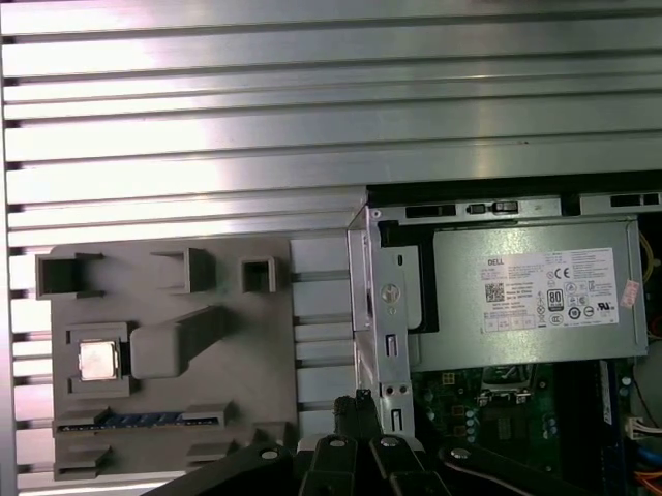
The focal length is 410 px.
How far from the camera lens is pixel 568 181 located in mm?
216

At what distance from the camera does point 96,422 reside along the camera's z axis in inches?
13.60

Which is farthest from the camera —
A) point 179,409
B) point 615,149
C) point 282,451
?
point 615,149

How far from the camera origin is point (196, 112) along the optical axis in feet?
1.264

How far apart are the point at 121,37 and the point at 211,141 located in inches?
5.21

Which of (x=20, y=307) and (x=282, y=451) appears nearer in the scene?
(x=282, y=451)

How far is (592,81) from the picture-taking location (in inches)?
15.57

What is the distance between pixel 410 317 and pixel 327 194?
0.199 meters

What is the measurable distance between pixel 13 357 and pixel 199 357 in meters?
0.173

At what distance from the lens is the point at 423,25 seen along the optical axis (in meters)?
0.393

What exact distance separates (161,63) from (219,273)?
0.682 ft

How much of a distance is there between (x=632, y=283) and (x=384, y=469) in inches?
8.11

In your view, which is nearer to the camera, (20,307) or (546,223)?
(546,223)

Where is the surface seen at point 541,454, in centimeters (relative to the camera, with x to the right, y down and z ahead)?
(18.9, 18.1, 36.3)

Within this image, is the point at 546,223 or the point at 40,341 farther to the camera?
the point at 40,341

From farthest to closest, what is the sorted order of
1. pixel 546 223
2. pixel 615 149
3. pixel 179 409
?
1. pixel 615 149
2. pixel 179 409
3. pixel 546 223

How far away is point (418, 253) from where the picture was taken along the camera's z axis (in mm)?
213

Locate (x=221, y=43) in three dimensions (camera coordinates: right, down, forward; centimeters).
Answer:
(-10.5, -20.0, 38.7)

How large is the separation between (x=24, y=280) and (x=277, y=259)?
0.778 feet

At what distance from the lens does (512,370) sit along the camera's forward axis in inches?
14.21

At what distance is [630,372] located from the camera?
36.7 centimetres

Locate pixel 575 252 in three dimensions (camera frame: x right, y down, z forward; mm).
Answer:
(136, 0, 226)

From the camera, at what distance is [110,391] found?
356 millimetres
